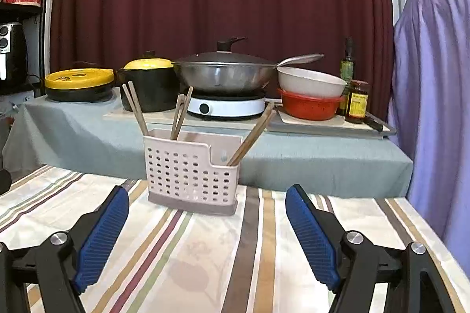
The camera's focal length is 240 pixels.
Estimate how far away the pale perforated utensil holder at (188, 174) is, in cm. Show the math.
Actual span ≈ 15.6 cm
Edge pixels: (186, 210), (193, 132)
Apparent span = sqrt((193 - 186)^2 + (210 - 132)^2) = 78 px
Distance from the camera = focal length * actual span / apparent span = 240 * 15.6 / 78 = 48.0 cm
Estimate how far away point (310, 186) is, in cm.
55.6
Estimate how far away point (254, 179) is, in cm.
58.4
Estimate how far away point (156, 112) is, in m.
0.778
